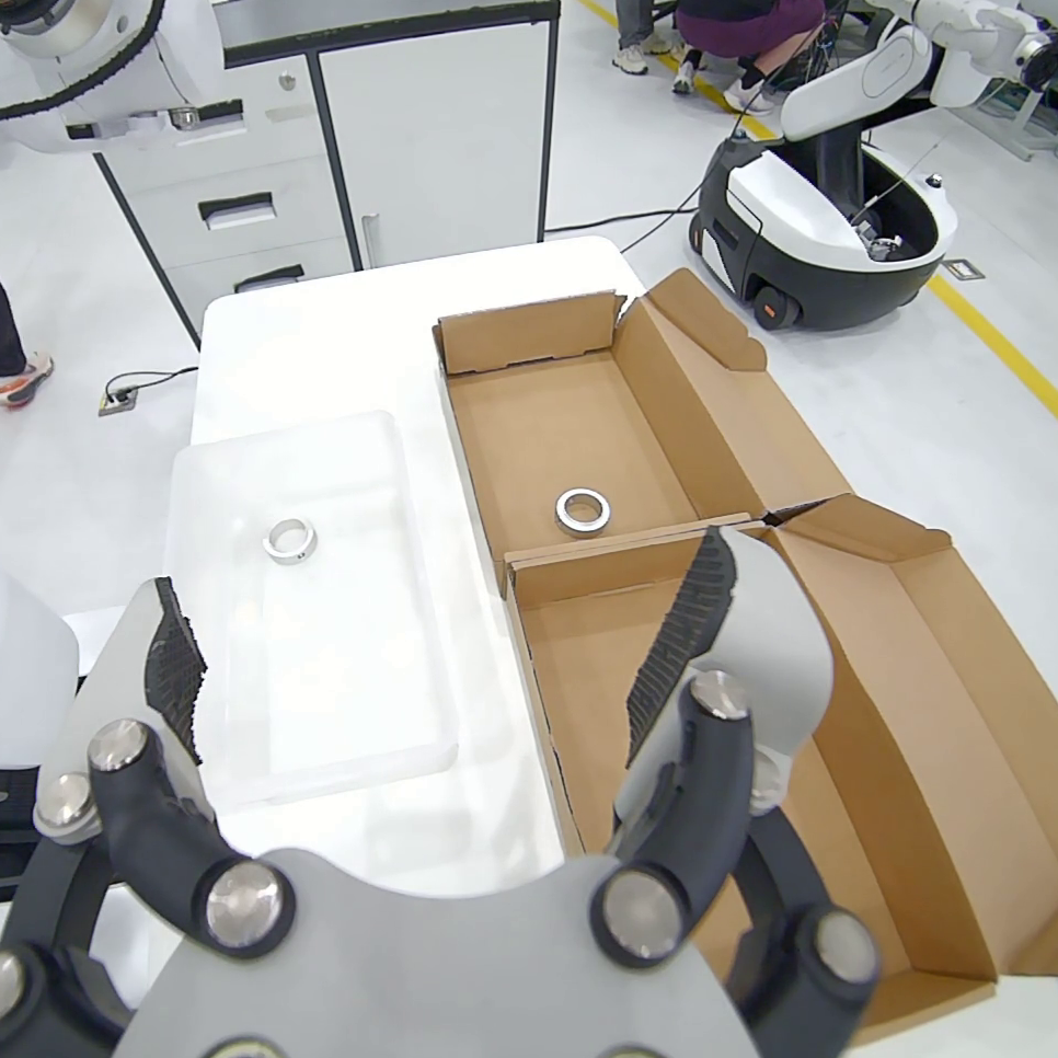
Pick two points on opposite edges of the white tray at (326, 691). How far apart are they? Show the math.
Physical size: about 31.8 cm
Edge pixels: (269, 434), (337, 791)
Apparent size = sqrt((337 - 269)^2 + (791 - 434)^2) = 363 px
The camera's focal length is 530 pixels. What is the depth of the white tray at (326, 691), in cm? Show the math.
Depth = focal length * physical size / apparent size = 530 * 31.8 / 363 = 46.4 cm
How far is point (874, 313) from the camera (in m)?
1.512
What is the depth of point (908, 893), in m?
0.312
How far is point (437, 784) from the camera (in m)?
0.395
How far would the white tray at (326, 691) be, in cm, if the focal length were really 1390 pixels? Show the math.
Depth = focal length * physical size / apparent size = 1390 * 31.8 / 363 = 121.8 cm
